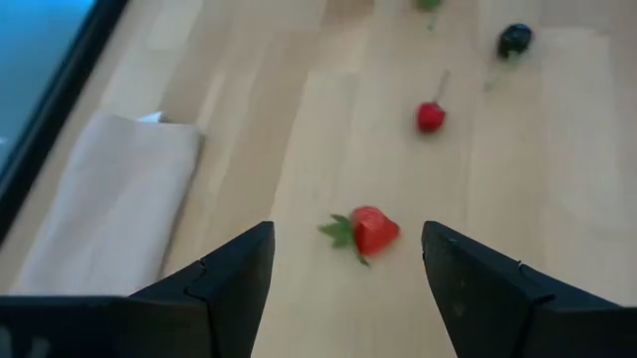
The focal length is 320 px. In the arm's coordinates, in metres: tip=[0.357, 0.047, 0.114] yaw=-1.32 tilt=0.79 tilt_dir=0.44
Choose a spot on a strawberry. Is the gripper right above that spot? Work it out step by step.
Strawberry: at (365, 232)
Spot straight below the gripper: (370, 282)
Gap right in the picture: about -0.001 m
Gap up in the picture: about 0.029 m
Picture right, in the arm's axes = (cos(yaw), sin(yaw)) = (cos(-1.32), sin(-1.32)) = (0.248, -0.969)
Picture up, in the arm's axes = (-sin(yaw), cos(yaw)) = (0.969, 0.248)
Move = gap right * picture right + gap up * picture up = -0.001 * (0.248, -0.969) + 0.029 * (0.969, 0.248) = (0.028, 0.008) m
New position = tip + move = (0.357, 0.047) + (0.028, 0.008) = (0.385, 0.055) m
Length of the move = sqrt(0.028^2 + 0.008^2) = 0.029 m
Lined up (within 0.02 m)? 0.029 >= 0.02, so no
